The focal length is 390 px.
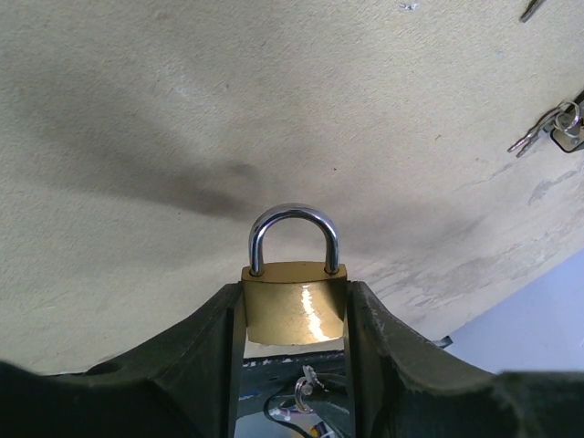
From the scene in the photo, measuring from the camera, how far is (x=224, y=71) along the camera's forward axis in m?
0.11

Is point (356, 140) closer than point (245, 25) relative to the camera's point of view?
No

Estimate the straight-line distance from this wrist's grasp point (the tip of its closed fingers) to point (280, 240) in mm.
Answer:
53

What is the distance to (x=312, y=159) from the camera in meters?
0.16

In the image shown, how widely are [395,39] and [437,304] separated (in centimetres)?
37.0

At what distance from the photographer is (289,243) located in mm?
203

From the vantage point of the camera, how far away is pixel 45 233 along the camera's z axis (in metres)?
0.13

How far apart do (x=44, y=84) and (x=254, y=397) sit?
368 mm

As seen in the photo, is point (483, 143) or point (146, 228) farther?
point (483, 143)

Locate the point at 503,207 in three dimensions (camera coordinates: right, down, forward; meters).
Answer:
(0.158, -0.009, 0.281)

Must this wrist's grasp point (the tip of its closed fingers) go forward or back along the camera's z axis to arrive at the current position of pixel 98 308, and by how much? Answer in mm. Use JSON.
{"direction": "forward", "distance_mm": 32}

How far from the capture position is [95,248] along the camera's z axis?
0.15 m

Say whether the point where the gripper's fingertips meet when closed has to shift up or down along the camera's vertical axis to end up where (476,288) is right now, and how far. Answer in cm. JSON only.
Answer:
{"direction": "down", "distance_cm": 5.7}

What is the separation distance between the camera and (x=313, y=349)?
380 millimetres

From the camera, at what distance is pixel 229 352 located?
4.54 inches

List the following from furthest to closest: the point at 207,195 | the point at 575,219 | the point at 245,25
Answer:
the point at 575,219, the point at 207,195, the point at 245,25

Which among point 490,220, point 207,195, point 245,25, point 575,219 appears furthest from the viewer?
point 575,219

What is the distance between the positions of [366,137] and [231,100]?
61 millimetres

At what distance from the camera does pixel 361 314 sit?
11.3cm

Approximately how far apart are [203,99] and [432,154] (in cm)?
11.7

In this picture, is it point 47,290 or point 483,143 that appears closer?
point 47,290

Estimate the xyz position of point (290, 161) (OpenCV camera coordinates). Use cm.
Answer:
(0.0, -2.2, 15.2)

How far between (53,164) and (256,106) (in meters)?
0.06

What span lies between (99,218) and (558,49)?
0.20 meters

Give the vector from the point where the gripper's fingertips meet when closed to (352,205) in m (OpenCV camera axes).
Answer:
(0.028, -0.033, 0.048)

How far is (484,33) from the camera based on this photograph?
0.14 metres

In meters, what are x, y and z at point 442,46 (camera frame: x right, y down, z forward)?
(0.053, -0.061, 0.135)
